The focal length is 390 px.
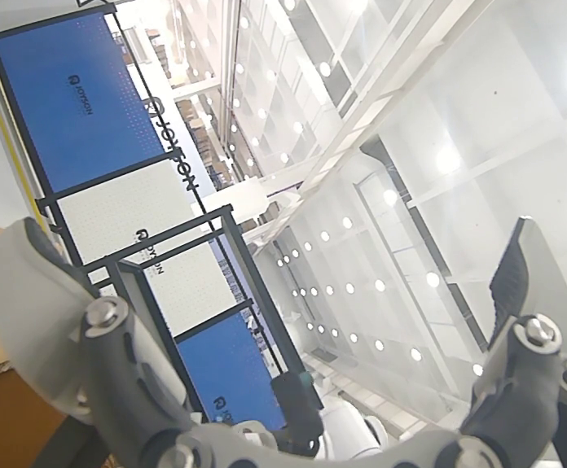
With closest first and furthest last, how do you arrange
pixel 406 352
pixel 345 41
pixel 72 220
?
pixel 72 220 → pixel 345 41 → pixel 406 352

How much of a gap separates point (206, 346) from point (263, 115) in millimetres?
4812

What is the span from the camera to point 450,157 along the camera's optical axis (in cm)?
531.4

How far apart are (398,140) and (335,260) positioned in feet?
8.136

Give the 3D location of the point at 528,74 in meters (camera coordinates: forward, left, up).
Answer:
(4.411, -3.058, 1.992)

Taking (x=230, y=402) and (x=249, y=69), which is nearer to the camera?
(x=230, y=402)

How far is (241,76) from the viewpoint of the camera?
21.665 ft

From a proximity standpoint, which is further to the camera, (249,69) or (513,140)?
(249,69)

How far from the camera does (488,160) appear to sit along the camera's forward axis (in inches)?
191.94

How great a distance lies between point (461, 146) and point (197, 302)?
13.571 feet

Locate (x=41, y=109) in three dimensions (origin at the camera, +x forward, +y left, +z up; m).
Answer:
(3.089, 1.871, 0.962)

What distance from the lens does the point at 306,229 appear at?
7.303 m

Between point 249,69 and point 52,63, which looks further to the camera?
point 249,69

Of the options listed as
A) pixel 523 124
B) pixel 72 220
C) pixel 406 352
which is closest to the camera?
pixel 72 220

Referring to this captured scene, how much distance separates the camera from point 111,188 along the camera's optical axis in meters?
3.135

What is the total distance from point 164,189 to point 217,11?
383.8cm

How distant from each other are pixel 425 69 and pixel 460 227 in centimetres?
240.2

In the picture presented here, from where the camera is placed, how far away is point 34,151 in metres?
3.039

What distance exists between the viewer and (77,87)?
318.0 cm

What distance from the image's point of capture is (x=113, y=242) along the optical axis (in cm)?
307.6

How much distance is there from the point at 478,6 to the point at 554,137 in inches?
80.65

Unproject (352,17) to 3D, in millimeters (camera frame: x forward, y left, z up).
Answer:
(5415, -994, 3179)

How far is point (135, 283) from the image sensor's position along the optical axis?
1.271m
